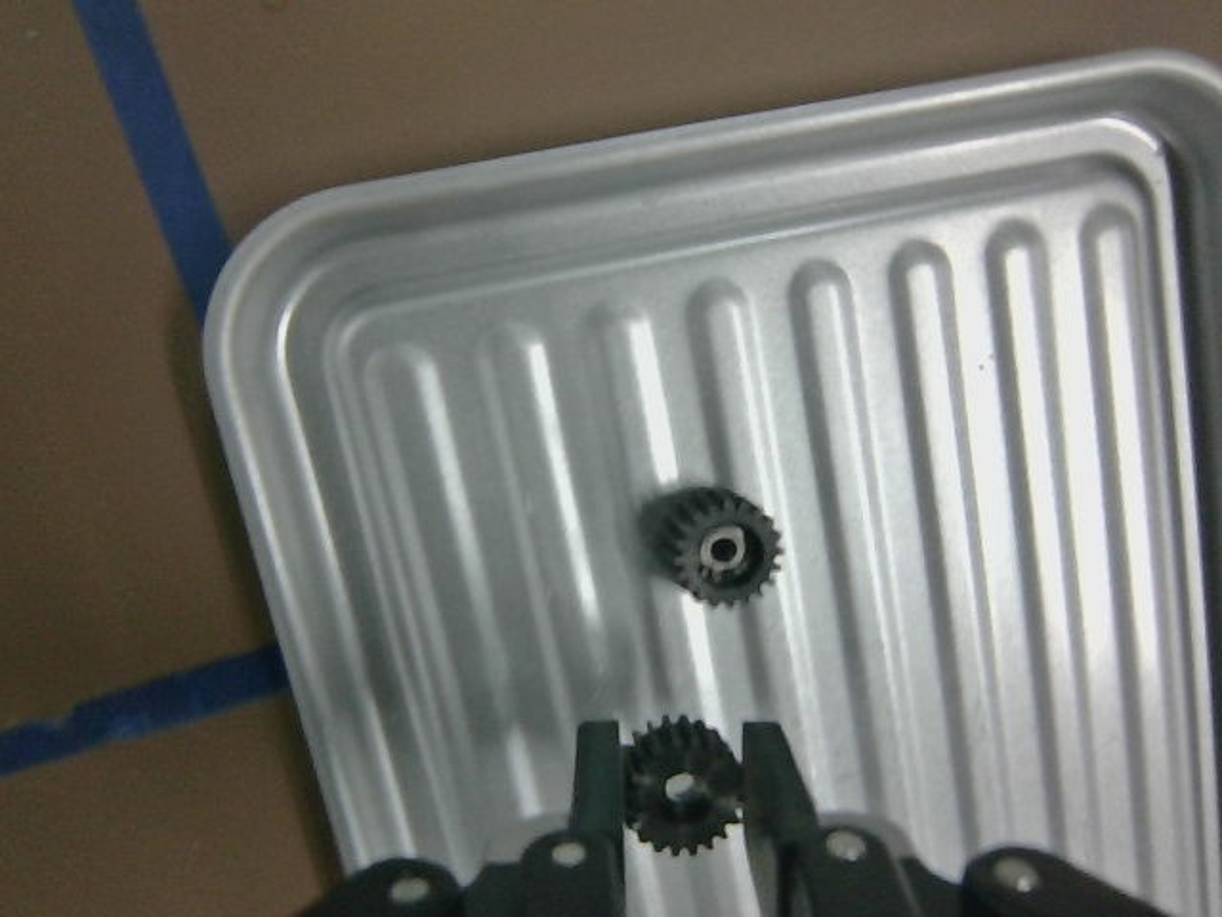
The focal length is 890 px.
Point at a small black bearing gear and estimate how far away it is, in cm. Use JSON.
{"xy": [684, 774], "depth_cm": 15.3}
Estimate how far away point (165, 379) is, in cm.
15.8
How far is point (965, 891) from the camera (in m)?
0.106
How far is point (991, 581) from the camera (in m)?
0.185
